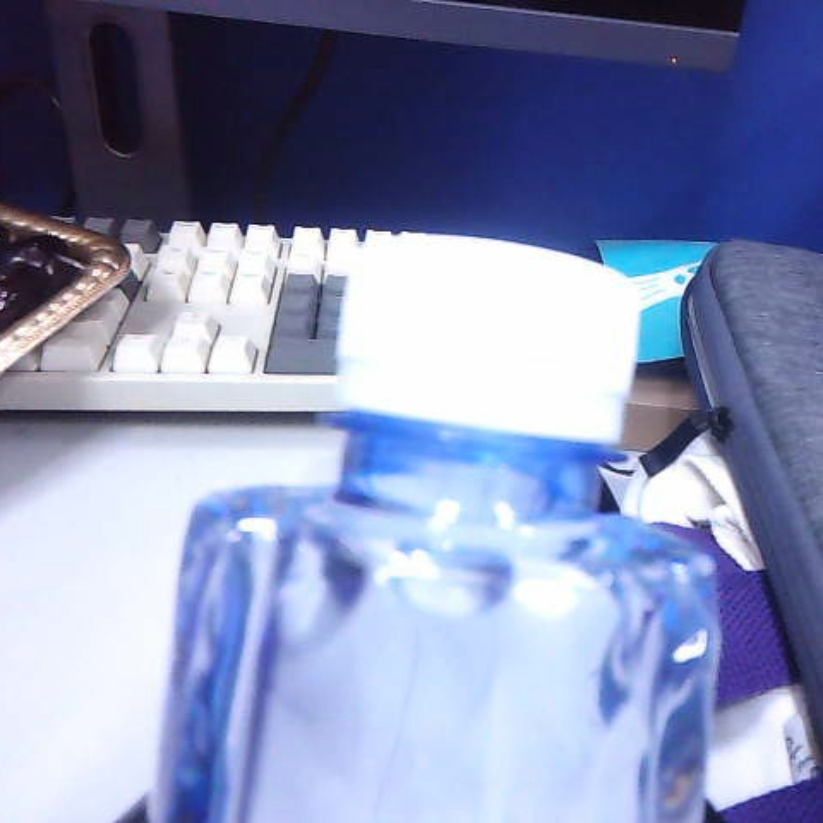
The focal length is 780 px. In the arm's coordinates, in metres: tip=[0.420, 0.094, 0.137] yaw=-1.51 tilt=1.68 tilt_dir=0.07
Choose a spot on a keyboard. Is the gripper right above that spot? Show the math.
Keyboard: pixel (220, 321)
Going straight down, the gripper lands at: (437, 712)
Error right in the image ≈ -0.136 m
Error up in the image ≈ 0.291 m
Image right, in the arm's axes = (cos(yaw), sin(yaw)) = (cos(-1.51), sin(-1.51)) = (0.061, -0.998)
Image up, in the arm's axes = (-sin(yaw), cos(yaw)) = (0.998, 0.061)
Move = error right × image right + error up × image up = -0.136 × (0.061, -0.998) + 0.291 × (0.998, 0.061) = (0.282, 0.153) m
Goal = tip + move = (0.420, 0.094) + (0.282, 0.153) = (0.702, 0.247) m
Length of the move = √(0.282² + 0.153²) = 0.321 m
Lined up (within 0.02 m)? 0.321 ≥ 0.02, so no
